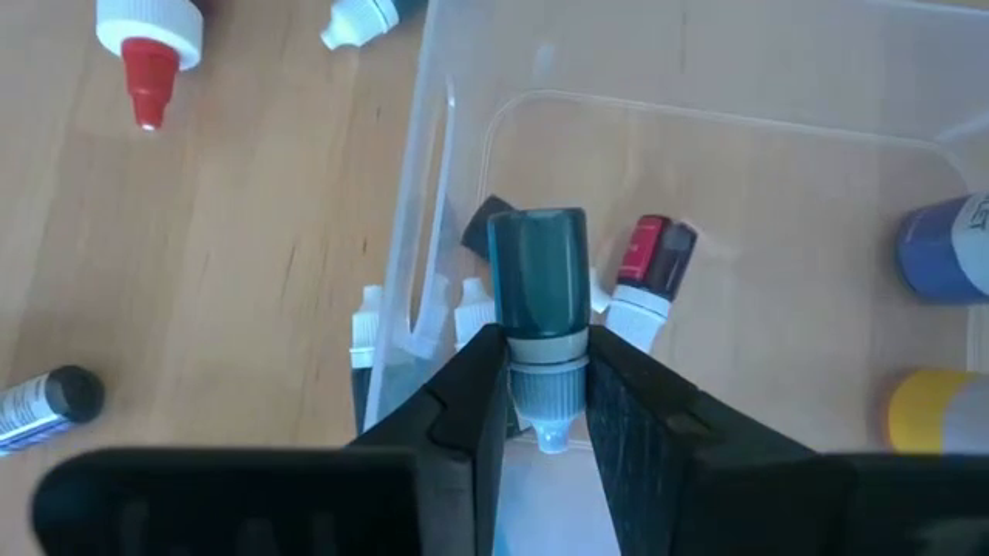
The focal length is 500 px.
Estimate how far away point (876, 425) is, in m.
0.166
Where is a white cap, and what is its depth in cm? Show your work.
Pixel: (351, 25)
Edge pixels: (328, 24), (394, 24)
Size in pixels = 394 - 328 = 66 px
Real size ≈ 2.2 cm
Distance from the camera = focal length × real size / size in pixels = 500 × 2.2 / 66 = 16.7 cm
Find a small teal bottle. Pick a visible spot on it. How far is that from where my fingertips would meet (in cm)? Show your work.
Where the fingertips would meet: at (542, 363), depth ≈ 10.9 cm
Small teal bottle: at (536, 238), depth ≈ 9.1 cm
Ahead = object depth - fingertip depth = 9.1 - 10.9 = -1.8 cm
Right of the fingertips ≈ -0.3 cm
Down from the fingertips ≈ -2.6 cm
Distance = √(ahead² + right² + down²) = √((-1.8)² + (-0.3)² + (-2.6)²) = 3.2 cm
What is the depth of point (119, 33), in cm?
14.8
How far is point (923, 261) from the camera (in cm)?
15.9
